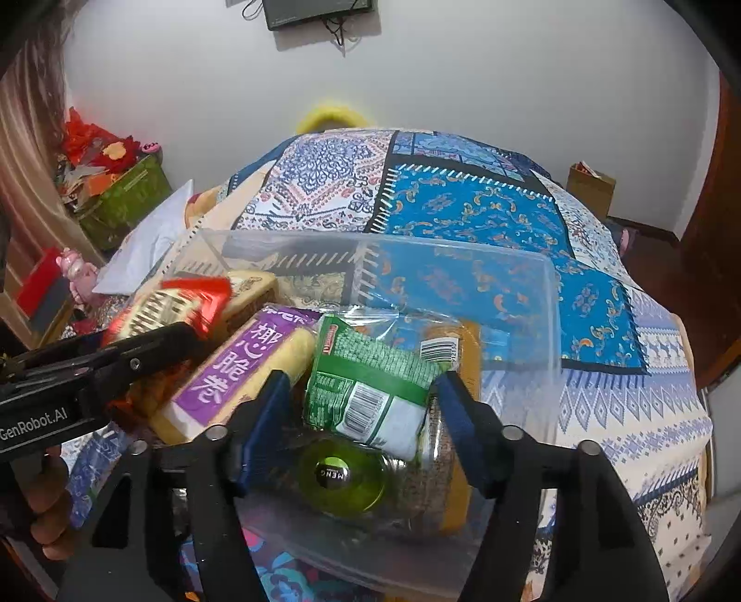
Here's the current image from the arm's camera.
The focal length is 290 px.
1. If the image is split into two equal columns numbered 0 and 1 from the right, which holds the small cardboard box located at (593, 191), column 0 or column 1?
Column 0
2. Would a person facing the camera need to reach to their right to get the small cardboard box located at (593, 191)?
No
